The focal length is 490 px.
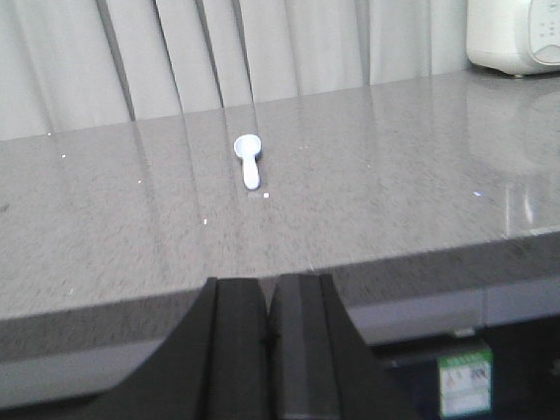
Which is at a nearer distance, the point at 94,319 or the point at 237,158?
the point at 94,319

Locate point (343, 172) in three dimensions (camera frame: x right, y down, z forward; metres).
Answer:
(0.071, -0.042, 0.548)

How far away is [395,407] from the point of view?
76mm

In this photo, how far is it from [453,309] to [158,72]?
0.73m

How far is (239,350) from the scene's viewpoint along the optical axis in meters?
0.09

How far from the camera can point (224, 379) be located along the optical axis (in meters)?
0.09

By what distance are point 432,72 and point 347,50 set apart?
179 millimetres

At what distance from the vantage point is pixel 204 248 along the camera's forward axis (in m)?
0.43

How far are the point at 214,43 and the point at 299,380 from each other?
0.91 m

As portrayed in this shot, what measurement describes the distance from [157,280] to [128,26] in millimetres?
668

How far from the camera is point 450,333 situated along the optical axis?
424 millimetres

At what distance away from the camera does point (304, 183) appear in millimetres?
535

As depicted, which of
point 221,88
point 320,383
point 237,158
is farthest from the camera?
point 221,88

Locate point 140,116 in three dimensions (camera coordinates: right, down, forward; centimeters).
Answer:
(-27.9, -18.8, 96.5)

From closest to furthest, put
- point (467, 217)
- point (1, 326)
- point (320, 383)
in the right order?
point (320, 383) < point (1, 326) < point (467, 217)

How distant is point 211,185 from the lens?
568 mm

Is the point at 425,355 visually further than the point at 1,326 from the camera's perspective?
Yes

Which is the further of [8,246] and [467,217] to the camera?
[8,246]

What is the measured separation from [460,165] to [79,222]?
408 millimetres

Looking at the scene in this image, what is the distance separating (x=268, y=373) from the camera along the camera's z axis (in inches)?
3.38

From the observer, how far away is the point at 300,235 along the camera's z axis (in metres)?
0.42

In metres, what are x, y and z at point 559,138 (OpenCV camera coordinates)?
(0.309, -0.079, 0.550)

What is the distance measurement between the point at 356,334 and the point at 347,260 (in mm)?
285
